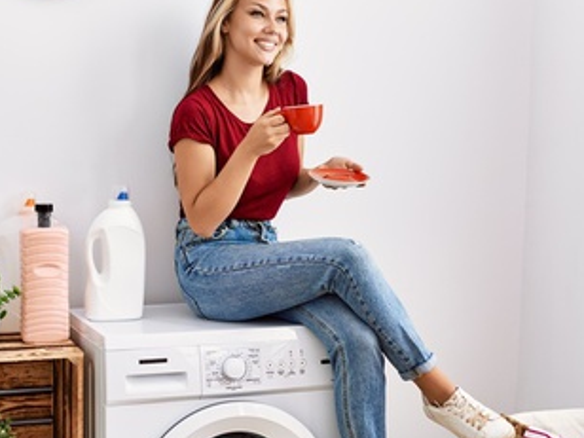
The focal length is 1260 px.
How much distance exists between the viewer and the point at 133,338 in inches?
109

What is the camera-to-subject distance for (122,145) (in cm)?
321

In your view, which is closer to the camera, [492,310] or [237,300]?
[237,300]

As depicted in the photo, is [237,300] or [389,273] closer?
[237,300]

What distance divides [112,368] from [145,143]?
0.72m

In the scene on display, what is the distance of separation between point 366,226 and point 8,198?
995 millimetres

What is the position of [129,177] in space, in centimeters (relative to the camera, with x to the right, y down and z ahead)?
(-42, -11, 322)

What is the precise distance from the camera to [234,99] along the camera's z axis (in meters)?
3.11

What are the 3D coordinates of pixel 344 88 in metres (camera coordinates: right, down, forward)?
(0.14, -0.35, 3.44)

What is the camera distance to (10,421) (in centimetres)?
308

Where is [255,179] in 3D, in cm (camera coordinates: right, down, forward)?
(-9, -10, 307)

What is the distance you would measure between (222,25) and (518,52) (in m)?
0.99

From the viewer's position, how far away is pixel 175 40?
10.6ft

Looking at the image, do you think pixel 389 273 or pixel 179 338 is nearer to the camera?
pixel 179 338

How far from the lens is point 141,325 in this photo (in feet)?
9.64

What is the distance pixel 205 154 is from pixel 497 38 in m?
1.09

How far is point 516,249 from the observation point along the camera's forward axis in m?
3.70

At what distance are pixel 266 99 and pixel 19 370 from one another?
3.00 feet

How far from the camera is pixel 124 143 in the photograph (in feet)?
10.5

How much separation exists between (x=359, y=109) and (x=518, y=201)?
1.92 ft

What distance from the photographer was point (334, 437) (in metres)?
2.96
